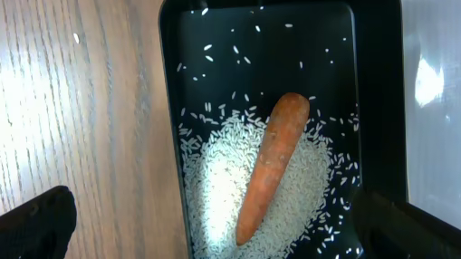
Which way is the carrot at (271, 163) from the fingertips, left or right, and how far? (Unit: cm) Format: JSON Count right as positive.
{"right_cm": 4.8}
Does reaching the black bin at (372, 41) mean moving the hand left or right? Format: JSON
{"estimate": "right"}
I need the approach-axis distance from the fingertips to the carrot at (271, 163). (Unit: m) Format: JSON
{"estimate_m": 0.110}
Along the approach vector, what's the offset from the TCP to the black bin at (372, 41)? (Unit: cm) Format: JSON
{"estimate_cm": 17.3}
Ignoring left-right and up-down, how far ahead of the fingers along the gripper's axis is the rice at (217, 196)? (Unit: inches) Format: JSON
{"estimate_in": 4.3}
